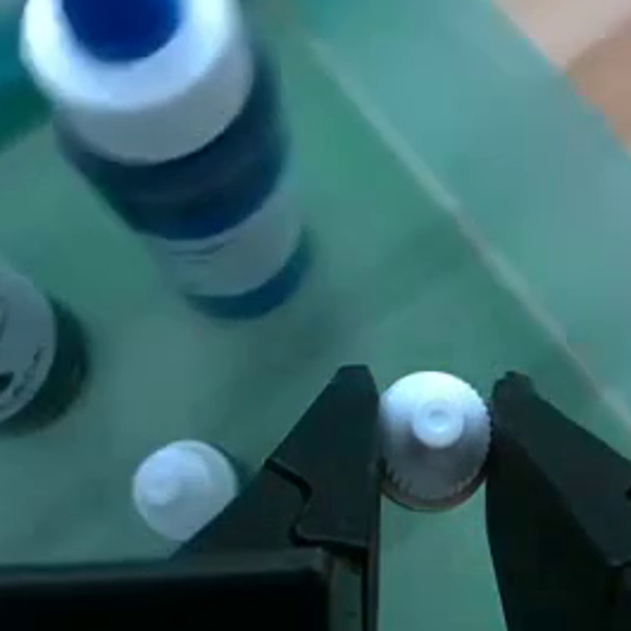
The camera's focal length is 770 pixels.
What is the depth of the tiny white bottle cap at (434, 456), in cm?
9.5
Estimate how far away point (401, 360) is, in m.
0.184
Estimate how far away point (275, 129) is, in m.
0.121
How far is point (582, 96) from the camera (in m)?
0.205
